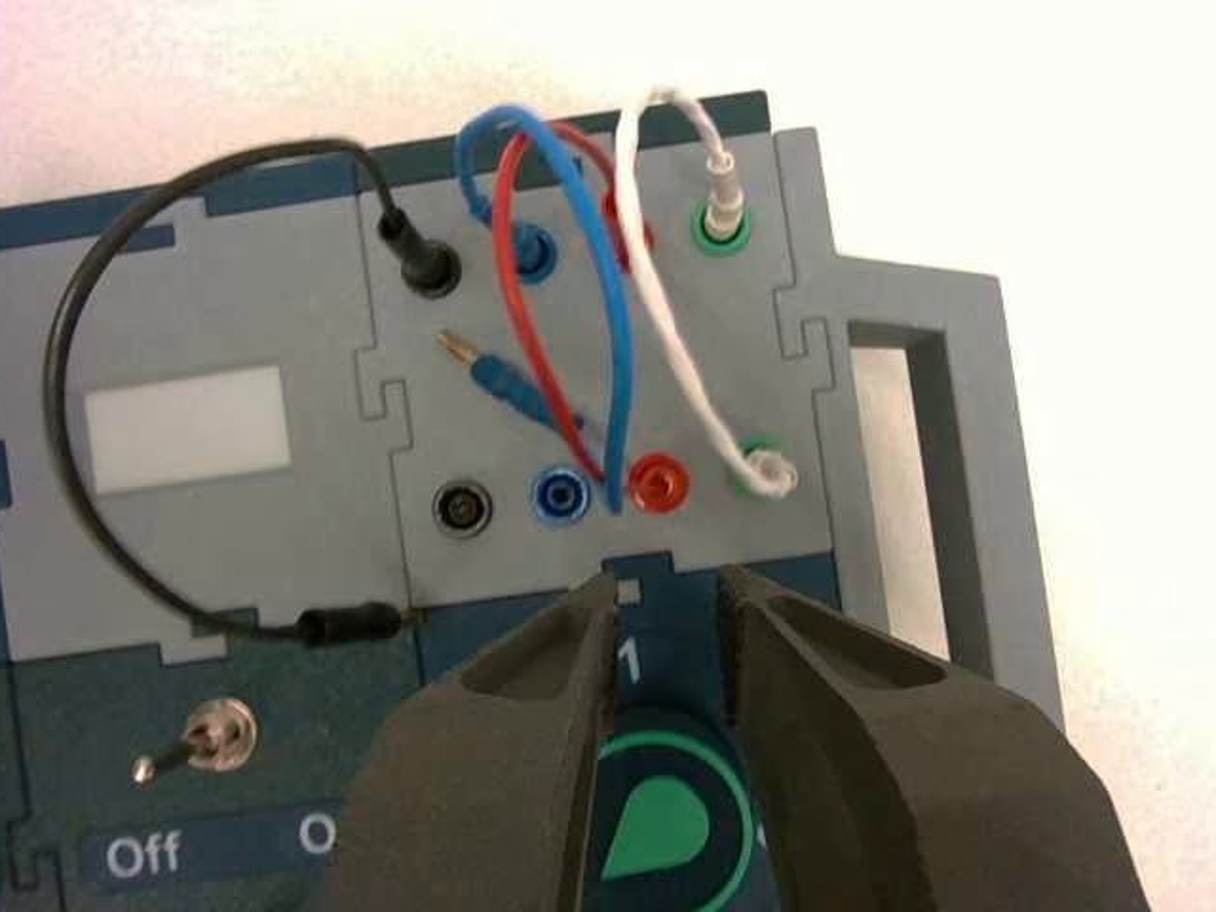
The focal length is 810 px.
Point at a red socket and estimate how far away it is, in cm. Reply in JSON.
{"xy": [658, 481], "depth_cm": 18.5}
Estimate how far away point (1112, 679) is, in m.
0.267
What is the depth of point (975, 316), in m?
0.184
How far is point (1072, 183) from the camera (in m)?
0.271
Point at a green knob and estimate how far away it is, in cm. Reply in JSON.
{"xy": [658, 817], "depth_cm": 16.5}
